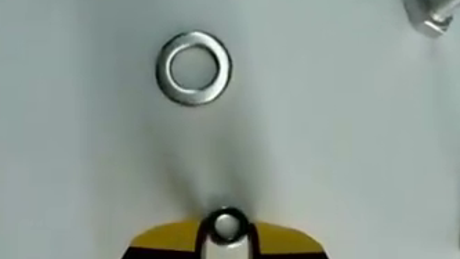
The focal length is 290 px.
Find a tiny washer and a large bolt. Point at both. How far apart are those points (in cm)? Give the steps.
Tiny washer: pixel (183, 96), depth ≈ 13.0 cm
Large bolt: pixel (431, 7), depth ≈ 12.3 cm
Gap in the image plane ≈ 14.1 cm
Depth gap = 13.0 - 12.3 = 0.7 cm
Distance = √(gap in the image plane² + depth gap²) = √(14.1² + 0.7²) = 14.1 cm
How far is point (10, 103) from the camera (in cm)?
13.2
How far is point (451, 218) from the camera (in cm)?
11.6
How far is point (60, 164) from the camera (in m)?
0.12
